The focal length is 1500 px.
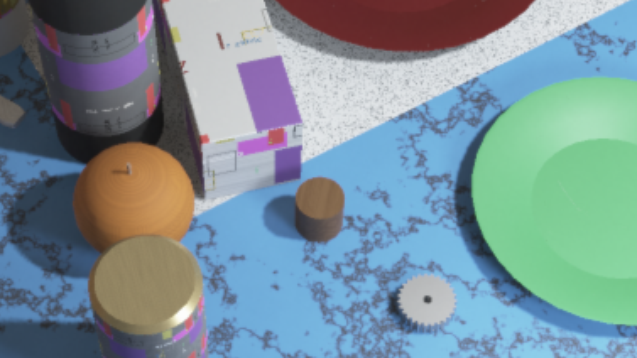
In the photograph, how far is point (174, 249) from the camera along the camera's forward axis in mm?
873

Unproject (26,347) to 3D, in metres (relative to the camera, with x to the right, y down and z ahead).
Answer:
(-0.189, 0.109, 0.970)

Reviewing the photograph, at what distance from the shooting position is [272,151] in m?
1.003

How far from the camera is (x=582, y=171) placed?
1.051 m

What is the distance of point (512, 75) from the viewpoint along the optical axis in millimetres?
1098

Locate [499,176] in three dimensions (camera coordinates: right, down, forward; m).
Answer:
(0.125, -0.002, 1.035)

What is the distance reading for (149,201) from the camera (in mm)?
952

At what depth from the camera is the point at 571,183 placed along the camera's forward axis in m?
1.045

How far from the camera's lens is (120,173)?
3.138 feet

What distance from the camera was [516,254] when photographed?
100.1 cm

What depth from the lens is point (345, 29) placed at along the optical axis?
3.581 feet
